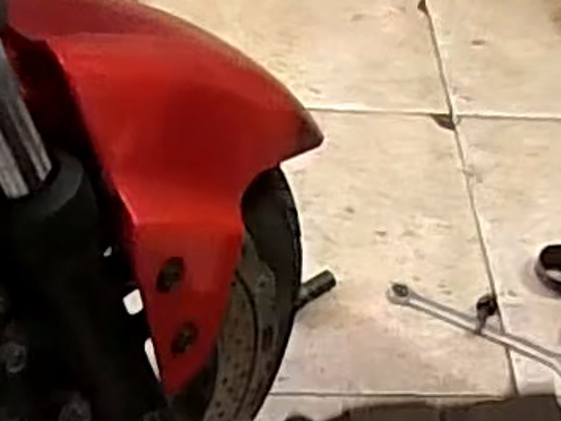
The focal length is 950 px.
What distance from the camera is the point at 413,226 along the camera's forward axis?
1039 mm

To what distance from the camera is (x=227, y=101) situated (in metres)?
0.526

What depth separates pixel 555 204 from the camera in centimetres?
107.3

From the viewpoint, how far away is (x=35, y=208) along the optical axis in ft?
1.410

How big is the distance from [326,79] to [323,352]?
1.316 ft

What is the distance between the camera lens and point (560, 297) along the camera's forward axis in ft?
3.215

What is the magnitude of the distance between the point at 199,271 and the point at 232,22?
789 mm

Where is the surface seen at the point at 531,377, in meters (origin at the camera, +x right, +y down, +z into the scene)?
(0.241, 0.160, 0.908)

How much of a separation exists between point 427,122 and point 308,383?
41.3 cm

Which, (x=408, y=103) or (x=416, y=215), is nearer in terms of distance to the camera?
(x=416, y=215)

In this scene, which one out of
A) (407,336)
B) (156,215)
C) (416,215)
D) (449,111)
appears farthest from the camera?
(449,111)

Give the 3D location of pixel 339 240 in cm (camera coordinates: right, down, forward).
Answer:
(6.3, 3.2, 101.3)

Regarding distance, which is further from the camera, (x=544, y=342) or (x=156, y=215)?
(x=544, y=342)

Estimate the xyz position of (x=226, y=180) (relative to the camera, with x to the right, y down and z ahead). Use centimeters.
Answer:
(-3.0, -1.6, 51.8)

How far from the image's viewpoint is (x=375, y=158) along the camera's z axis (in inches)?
43.40

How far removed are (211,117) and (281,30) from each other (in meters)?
0.746

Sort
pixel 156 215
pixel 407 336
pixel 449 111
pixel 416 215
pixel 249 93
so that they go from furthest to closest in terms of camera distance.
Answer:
pixel 449 111 → pixel 416 215 → pixel 407 336 → pixel 249 93 → pixel 156 215

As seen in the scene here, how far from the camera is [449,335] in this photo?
0.935m

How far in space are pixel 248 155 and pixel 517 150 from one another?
676 millimetres

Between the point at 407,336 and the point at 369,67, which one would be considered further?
the point at 369,67

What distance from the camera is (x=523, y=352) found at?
0.924 metres

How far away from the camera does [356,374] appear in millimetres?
903

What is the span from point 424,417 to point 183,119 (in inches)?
7.81
